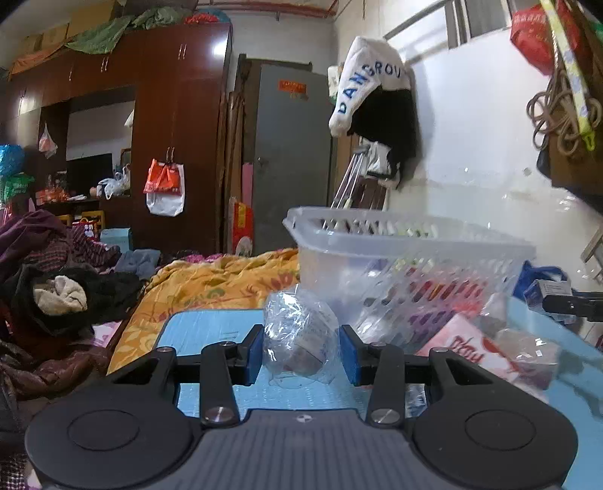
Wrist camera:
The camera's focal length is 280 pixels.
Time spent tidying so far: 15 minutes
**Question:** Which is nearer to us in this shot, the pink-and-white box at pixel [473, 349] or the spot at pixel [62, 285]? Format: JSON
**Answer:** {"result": "pink-and-white box at pixel [473, 349]"}

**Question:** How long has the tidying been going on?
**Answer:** The tidying has been going on for 15 minutes.

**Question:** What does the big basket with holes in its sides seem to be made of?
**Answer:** It seems to be made of translucent plastic.

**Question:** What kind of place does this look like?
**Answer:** A cluttered room in a home

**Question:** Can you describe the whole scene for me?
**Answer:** A black gripper faces a blue tabletop holding a see-through basket and several packaged items. Piles of clothes and a yellow patterned cloth lie to the left, with a tall brown cupboard and a grey door behind. Bags, a hooded garment and coiled rope hang around the room.

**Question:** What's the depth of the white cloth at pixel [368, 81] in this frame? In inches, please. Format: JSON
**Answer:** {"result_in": 40.8}

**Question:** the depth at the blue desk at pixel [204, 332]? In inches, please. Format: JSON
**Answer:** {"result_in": 11.6}

